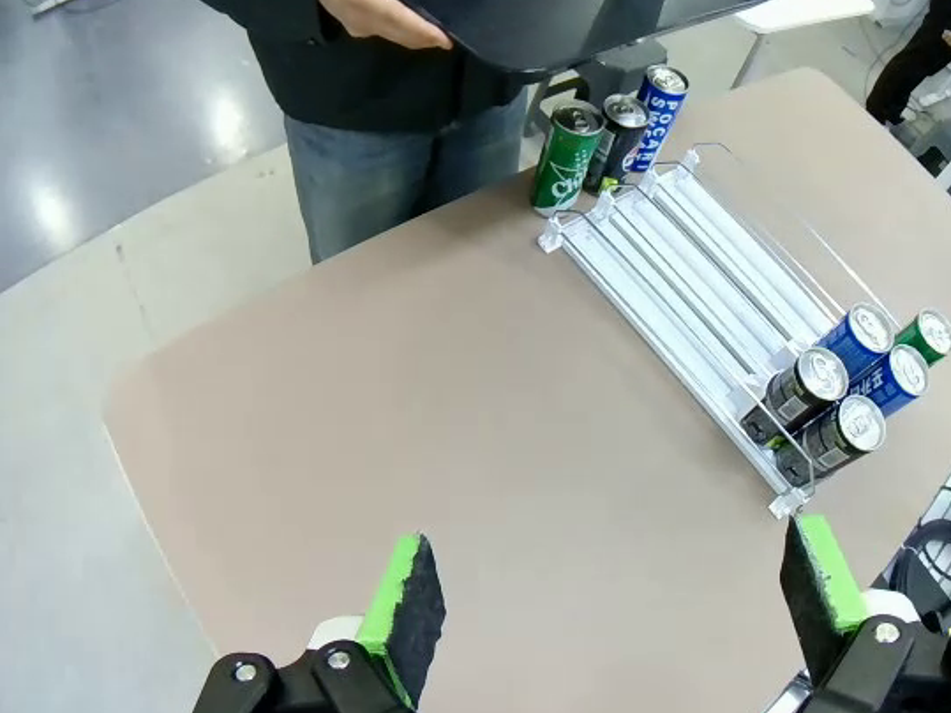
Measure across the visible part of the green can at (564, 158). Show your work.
Real size ≈ 5.0 cm
Edges: (541, 152), (589, 165)
Size in pixels = √((589 - 541)² + (165 - 152)²) = 50 px
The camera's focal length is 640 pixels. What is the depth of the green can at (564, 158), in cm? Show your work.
Distance from the camera = focal length · real size / size in pixels = 640 · 5.0 / 50 = 64.0 cm
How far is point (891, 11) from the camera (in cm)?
292.3
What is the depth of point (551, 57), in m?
0.445
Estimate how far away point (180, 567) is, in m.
0.447
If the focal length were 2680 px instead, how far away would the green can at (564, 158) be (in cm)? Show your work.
Distance from the camera = focal length · real size / size in pixels = 2680 · 5.0 / 50 = 268.0 cm
